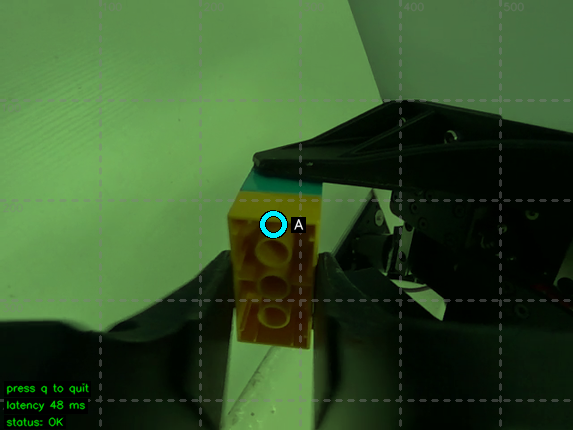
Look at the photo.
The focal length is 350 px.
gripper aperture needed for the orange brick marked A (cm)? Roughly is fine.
3

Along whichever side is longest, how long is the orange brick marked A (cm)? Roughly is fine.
7

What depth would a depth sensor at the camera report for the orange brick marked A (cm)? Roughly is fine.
12

